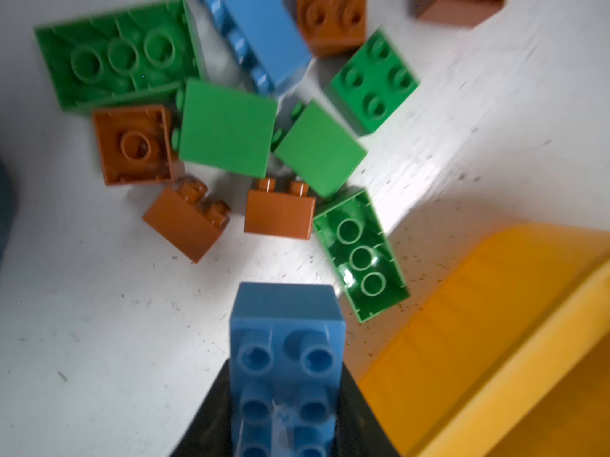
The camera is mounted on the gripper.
What distance separates point 48,408 from point 201,169? Report lengths in mm. No need to be exact. 181
Of point 201,169 and point 228,27, which has the smaller depth? point 228,27
How far is point 20,80 from me, looking through this camera? Report lengths in mm. No need to be exact. 115
How far off is point 48,408 from whoever took this picture? Report lengths in mm. No need to be exact. 157
